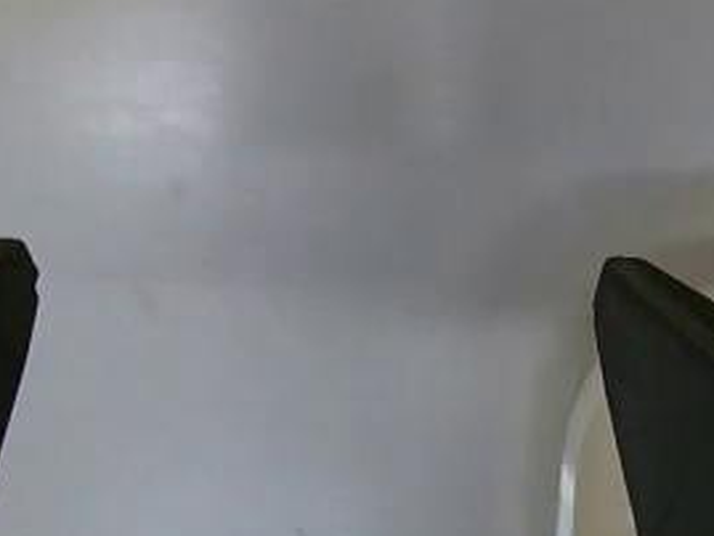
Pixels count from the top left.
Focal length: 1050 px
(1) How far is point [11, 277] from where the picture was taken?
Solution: about 0.146 m
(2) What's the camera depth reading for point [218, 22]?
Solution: about 0.278 m
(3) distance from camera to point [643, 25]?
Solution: about 0.275 m
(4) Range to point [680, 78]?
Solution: about 0.279 m
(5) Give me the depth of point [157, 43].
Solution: about 0.279 m
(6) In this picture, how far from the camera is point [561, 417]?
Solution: about 0.304 m
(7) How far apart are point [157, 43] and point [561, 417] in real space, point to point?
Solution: about 0.155 m
